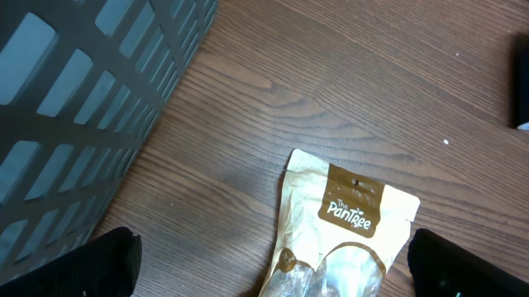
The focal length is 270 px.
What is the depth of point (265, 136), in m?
0.294
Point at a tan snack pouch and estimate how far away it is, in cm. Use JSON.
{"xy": [348, 214], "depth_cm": 27.7}
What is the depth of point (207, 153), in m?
0.285
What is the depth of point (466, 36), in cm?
33.2
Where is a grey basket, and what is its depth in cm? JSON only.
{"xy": [96, 54], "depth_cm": 11.2}
